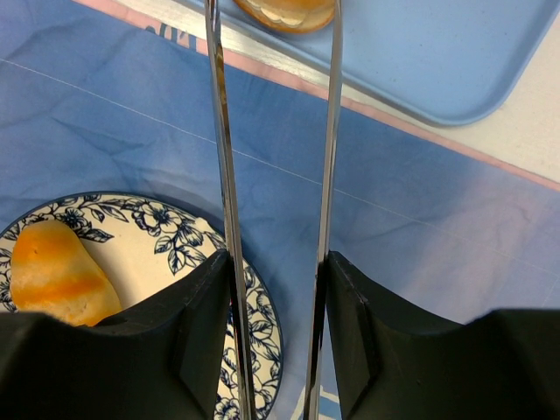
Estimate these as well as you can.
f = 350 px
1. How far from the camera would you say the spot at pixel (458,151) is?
~21.4 cm
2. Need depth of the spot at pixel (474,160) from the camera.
~21.3 cm
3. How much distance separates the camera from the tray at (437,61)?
~20.3 cm
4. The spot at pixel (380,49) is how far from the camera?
~20.3 cm
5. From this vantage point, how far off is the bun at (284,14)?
~19.7 cm
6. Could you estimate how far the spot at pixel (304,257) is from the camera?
~23.0 cm
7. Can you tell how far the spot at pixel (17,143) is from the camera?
~22.6 cm
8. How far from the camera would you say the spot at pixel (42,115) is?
~22.1 cm
